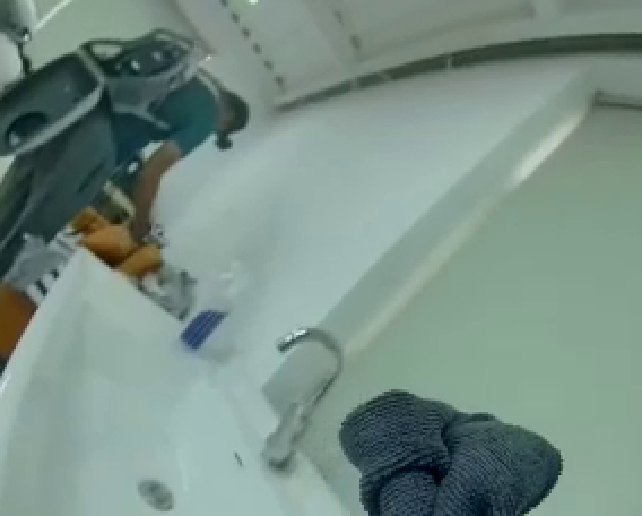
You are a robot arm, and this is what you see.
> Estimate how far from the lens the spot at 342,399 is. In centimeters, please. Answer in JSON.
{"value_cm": 89.6}
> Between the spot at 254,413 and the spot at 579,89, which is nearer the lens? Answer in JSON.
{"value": "spot at 254,413"}
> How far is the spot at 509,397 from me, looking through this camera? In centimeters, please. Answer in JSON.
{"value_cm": 62.1}
